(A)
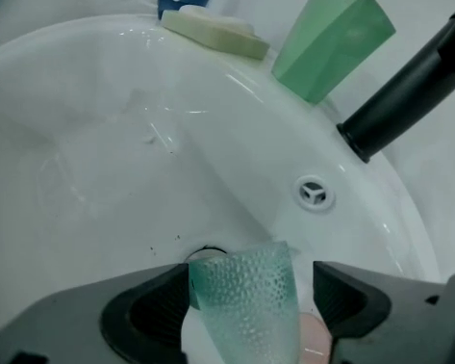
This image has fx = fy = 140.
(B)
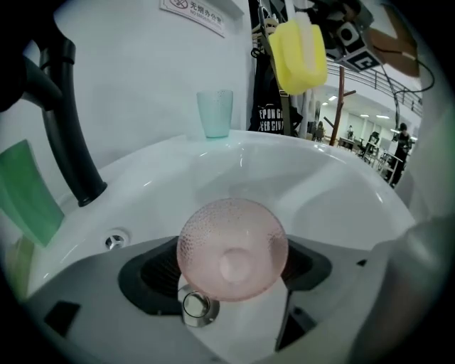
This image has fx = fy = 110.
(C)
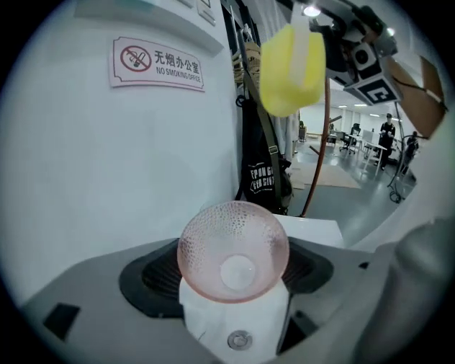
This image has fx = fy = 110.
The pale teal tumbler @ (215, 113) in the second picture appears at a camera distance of 0.186 m.
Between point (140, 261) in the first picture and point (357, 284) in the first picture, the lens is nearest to point (357, 284) in the first picture.
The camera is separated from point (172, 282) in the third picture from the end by 0.061 m.
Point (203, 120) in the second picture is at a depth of 0.200 m.
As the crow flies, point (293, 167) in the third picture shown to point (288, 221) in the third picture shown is 2.156 m.
